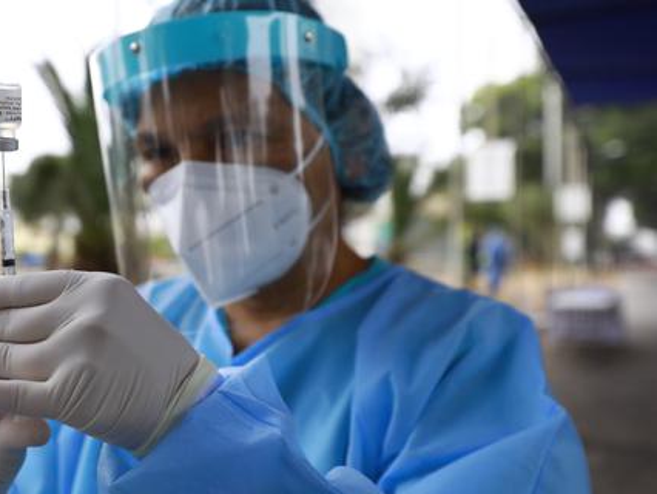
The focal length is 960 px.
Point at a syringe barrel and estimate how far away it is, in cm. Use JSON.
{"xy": [6, 235], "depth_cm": 55.8}
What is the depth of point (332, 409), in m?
0.719
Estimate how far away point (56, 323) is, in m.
0.528
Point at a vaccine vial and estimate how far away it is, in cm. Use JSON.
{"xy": [5, 116], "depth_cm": 51.8}
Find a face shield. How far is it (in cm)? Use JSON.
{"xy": [222, 153], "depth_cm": 73.3}
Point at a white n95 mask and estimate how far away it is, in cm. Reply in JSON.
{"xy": [235, 223], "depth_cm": 75.3}
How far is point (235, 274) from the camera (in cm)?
76.5
